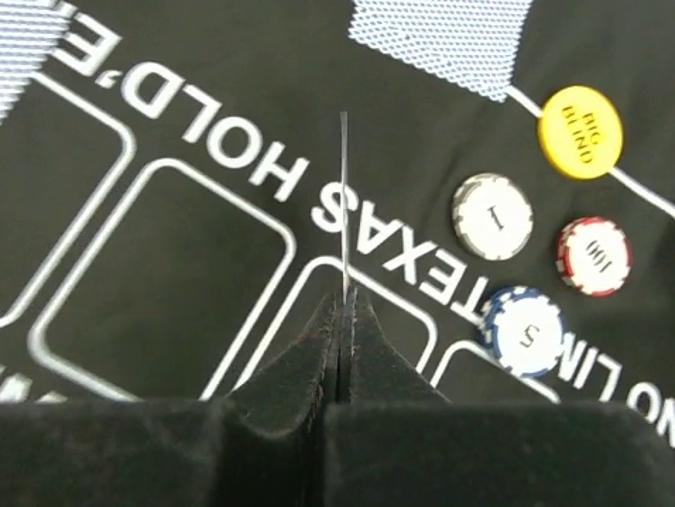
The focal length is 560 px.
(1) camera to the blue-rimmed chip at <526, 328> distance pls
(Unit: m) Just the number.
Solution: 0.261
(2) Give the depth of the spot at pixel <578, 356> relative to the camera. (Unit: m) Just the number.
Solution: 0.282
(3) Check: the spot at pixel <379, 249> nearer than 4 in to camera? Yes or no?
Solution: no
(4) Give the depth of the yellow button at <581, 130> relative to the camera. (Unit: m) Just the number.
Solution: 0.287
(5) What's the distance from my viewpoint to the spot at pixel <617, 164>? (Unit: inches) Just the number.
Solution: 11.7
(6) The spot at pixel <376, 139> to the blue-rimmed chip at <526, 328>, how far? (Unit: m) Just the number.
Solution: 0.115
